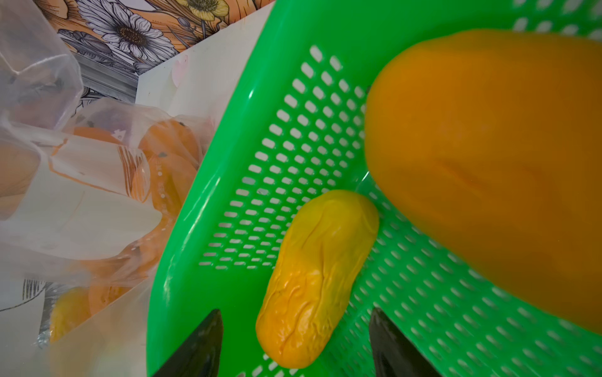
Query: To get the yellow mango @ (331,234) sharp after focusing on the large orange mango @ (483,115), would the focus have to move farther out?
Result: yes
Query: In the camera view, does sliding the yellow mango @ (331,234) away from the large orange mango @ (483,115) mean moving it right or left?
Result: left
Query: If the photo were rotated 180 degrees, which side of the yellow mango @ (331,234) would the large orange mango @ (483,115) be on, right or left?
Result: left
